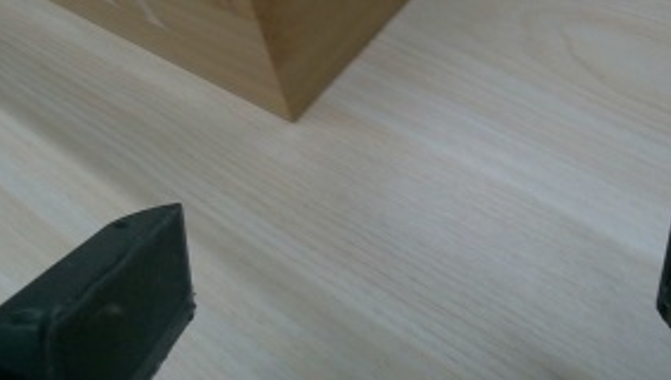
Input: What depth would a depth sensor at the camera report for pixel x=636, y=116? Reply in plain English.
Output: From the lens, pixel x=636, y=116 is about 5.9 in away.
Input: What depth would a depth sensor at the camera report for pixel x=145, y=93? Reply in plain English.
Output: From the lens, pixel x=145, y=93 is about 7.3 in away.
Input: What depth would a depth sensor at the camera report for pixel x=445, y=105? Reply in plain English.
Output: From the lens, pixel x=445, y=105 is about 6.4 in away.
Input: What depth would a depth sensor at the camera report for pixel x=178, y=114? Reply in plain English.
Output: From the lens, pixel x=178, y=114 is about 7.0 in away.
